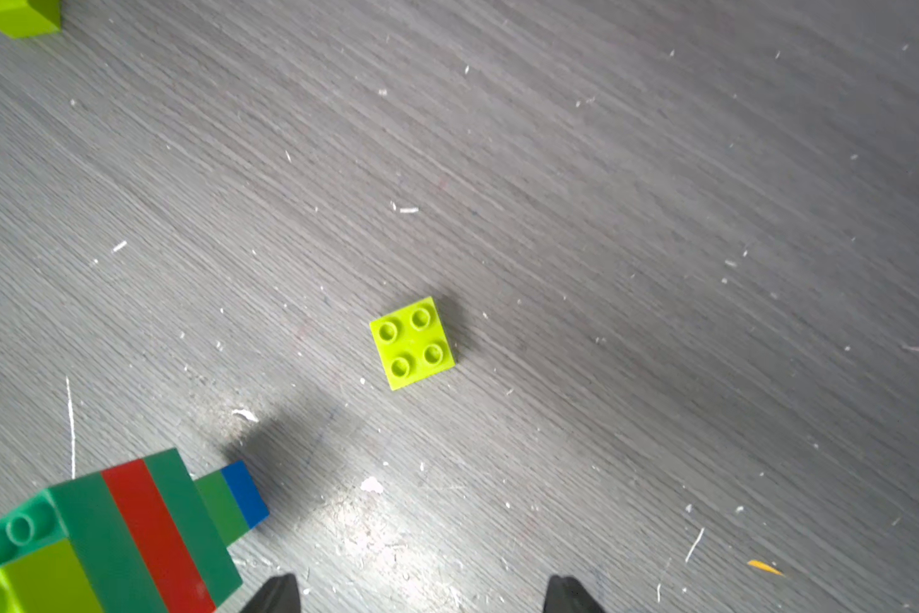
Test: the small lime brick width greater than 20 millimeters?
Yes
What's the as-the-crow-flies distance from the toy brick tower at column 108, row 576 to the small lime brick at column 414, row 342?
About 131 millimeters
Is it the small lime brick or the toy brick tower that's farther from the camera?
The small lime brick
